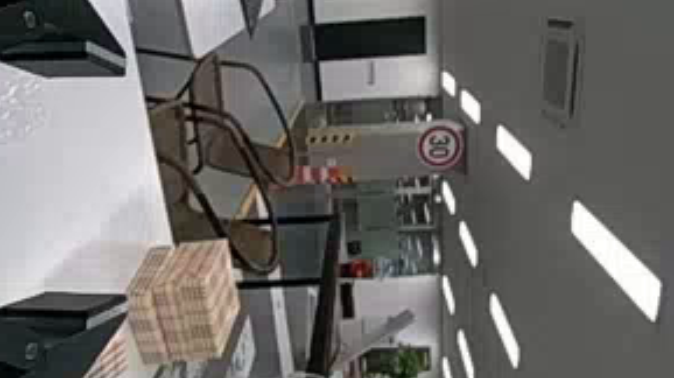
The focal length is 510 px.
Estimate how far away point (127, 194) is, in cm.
58.0
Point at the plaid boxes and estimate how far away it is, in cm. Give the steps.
Location: (194, 299)
Edges: (177, 245), (187, 361)
Size in the image = √((187 − 177)² + (361 − 245)²) = 116 px
True size ≈ 13.8 cm
Depth = focal length × true size / size in the image = 510 × 13.8 / 116 = 60.7 cm
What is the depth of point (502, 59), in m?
5.387
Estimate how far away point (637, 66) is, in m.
2.951
